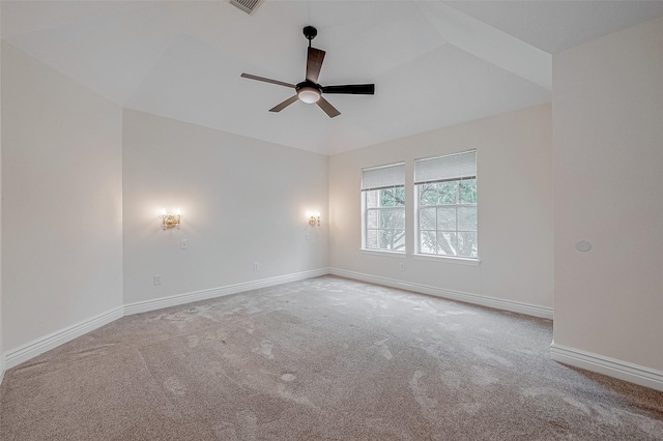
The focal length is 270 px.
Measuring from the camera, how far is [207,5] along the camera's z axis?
2.78 m

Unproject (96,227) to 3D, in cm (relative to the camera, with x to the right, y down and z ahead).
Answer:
(-280, 8, 324)

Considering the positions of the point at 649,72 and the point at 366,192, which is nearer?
the point at 649,72

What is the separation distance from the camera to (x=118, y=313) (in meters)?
3.49

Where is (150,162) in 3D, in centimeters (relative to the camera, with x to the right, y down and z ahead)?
(-255, -83, 383)

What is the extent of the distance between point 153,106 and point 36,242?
214 centimetres

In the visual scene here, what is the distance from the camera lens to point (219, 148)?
449 centimetres

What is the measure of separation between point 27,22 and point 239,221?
123 inches

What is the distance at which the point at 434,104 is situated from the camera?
4012 millimetres

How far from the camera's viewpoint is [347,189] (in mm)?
5785

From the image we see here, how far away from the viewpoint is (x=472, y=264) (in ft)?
13.2

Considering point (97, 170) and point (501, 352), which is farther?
point (97, 170)

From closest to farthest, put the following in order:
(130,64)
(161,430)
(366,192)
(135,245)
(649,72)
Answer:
(161,430)
(649,72)
(130,64)
(135,245)
(366,192)

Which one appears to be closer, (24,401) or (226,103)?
(24,401)

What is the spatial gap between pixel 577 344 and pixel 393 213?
10.7 feet

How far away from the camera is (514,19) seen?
2.19 meters

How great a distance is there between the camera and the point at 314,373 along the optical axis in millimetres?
2209

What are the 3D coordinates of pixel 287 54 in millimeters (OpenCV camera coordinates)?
(-569, -2148, 3508)

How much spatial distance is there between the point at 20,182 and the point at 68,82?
3.97 ft

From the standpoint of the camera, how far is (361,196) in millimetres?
5555

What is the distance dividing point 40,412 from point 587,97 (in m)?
4.68

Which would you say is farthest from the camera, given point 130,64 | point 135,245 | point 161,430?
point 135,245

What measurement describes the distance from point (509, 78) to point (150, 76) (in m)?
4.39
